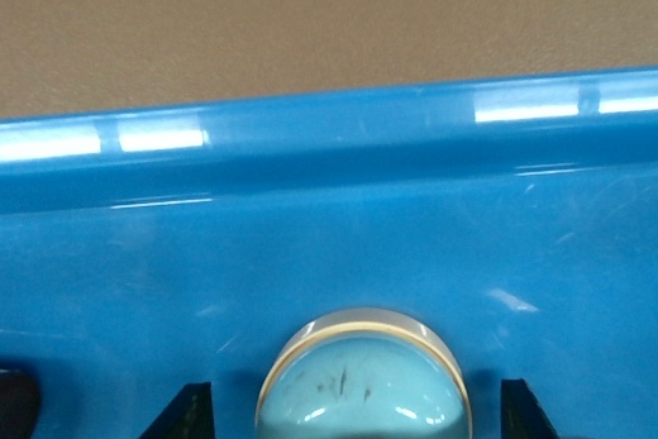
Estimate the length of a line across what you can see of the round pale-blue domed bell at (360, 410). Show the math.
Actual size ≈ 5.9 cm
Edges: (256, 410), (471, 410)
Size in pixels = 471 - 256 = 215 px
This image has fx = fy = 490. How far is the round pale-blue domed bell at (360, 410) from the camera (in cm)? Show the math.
Depth = focal length · actual size / size in pixels = 490 · 5.9 / 215 = 13.4 cm
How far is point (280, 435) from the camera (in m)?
0.12
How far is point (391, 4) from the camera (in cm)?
15.1
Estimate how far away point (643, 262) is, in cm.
15.2
